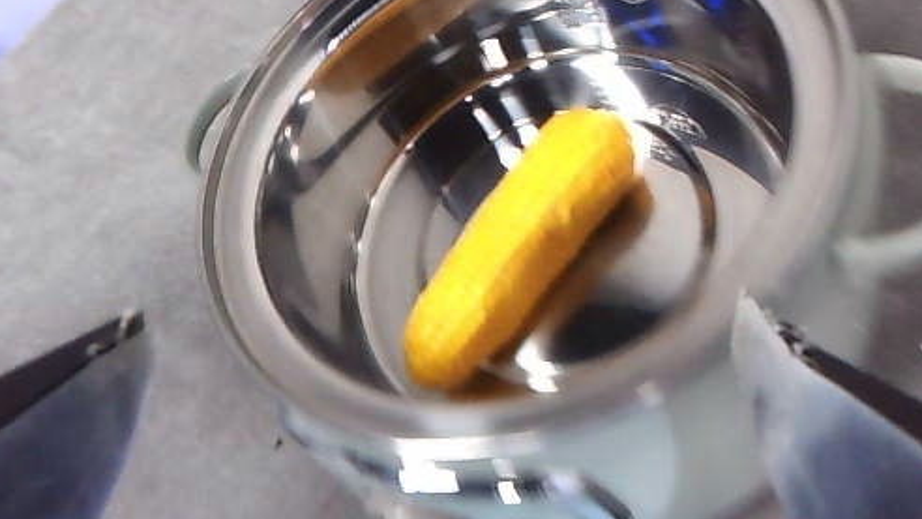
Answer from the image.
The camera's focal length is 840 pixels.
What is the separation between the fingertips and the corn at 523,244? 19.3 cm
What is the separation between the fingertips and the open steamer at 463,145? 27.9 cm
